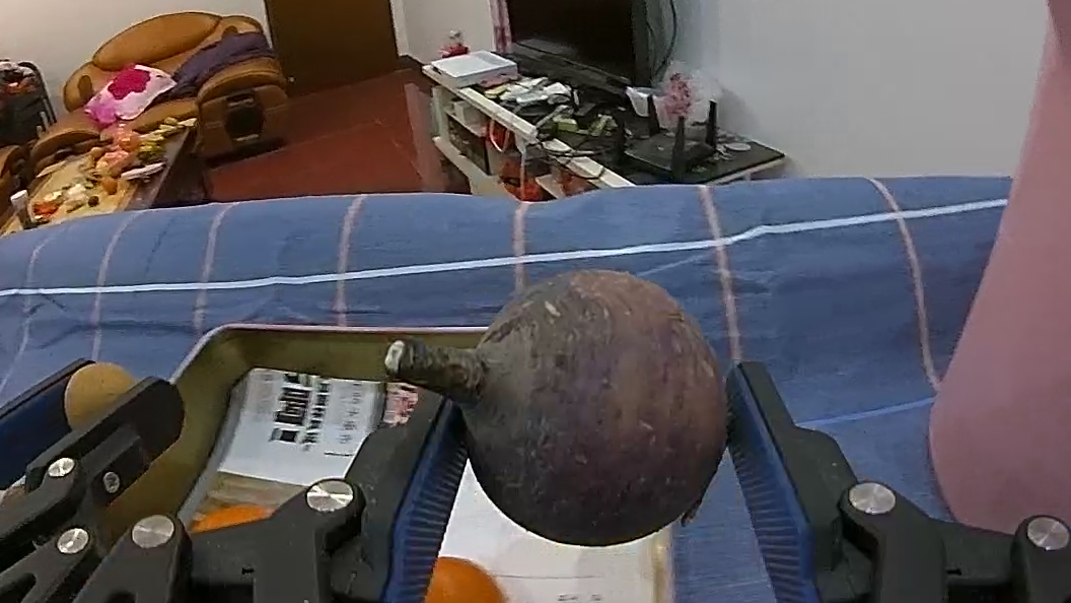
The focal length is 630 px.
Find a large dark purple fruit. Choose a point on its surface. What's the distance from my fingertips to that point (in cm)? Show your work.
Where the fingertips would meet: at (598, 386), depth: about 12.9 cm
Large dark purple fruit: at (590, 397), depth: about 8.8 cm
Ahead = object depth - fingertip depth = 8.8 - 12.9 = -4.1 cm
Right of the fingertips: about -0.1 cm
Down from the fingertips: about -1.0 cm
Total distance = sqrt(ahead^2 + right^2 + down^2) = sqrt((-4.1)^2 + (-0.1)^2 + (-1.0)^2) = 4.2 cm
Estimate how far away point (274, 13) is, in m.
3.710
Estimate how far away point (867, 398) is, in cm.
24.3
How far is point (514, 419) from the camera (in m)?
0.089
